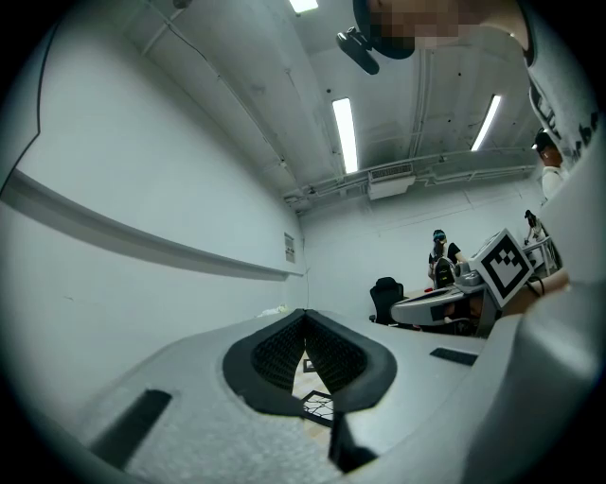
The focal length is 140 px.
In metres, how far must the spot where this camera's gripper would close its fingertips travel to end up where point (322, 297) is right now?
3.09

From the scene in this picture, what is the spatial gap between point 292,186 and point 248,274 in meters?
1.89

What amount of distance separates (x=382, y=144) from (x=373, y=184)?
31.96 inches

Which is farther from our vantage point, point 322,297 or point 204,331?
point 322,297

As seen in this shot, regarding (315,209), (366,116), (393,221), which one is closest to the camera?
(366,116)

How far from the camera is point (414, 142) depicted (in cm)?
195.0

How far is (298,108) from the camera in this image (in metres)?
1.55

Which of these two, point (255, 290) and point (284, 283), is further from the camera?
point (284, 283)

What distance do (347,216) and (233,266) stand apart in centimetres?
267.0

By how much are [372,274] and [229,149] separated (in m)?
3.30

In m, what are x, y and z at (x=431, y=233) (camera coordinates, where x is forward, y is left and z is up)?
(2.520, -2.817, 0.135)

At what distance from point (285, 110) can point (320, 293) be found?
3.33m

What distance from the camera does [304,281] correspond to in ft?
10.26

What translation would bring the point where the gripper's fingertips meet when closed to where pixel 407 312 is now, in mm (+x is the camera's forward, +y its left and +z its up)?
(43, -131, -45)

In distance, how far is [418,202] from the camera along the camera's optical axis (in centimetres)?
277.1

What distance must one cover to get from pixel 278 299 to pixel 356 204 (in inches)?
106.40

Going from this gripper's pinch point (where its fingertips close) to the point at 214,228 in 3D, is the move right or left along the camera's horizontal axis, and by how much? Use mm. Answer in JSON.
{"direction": "left", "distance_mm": 850}

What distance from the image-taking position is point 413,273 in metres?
2.48

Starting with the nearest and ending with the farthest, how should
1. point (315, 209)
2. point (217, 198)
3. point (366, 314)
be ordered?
1. point (217, 198)
2. point (366, 314)
3. point (315, 209)

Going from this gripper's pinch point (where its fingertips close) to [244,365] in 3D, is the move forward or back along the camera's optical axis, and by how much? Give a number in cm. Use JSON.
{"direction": "back", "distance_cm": 6.5}

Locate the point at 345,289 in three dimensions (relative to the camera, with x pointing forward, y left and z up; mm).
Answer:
(2833, -877, -1066)

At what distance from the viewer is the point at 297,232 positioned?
334.6cm

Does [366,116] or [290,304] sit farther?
[290,304]

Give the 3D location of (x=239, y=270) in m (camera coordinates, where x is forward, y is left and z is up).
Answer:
(1.609, 0.772, -0.383)

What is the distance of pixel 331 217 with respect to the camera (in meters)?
3.40

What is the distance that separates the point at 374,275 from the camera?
8.970ft

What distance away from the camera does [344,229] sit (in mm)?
3223
